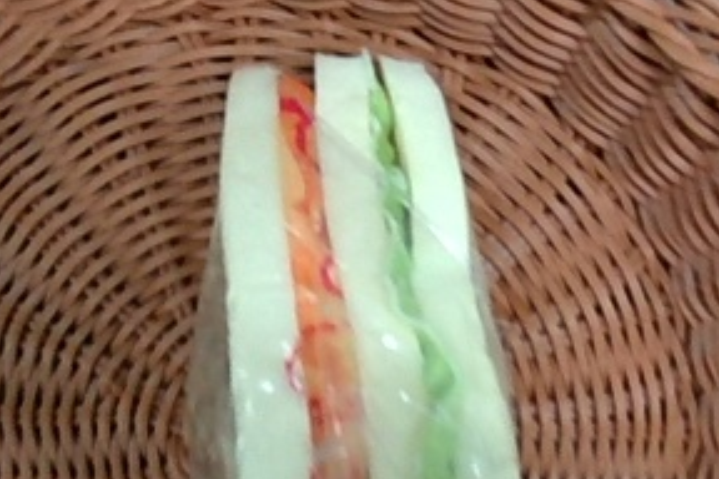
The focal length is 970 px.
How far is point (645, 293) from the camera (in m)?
0.249
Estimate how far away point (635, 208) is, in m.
0.247
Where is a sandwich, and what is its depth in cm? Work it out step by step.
Pixel: (363, 452)
Edge pixels: (233, 444), (508, 414)
Span in the image = √((508 - 233)² + (444 - 414)²) = 277 px
Real span ≈ 4.9 cm
Depth = focal length · real span / span in the image = 970 · 4.9 / 277 = 17.2 cm
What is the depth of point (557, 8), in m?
0.214
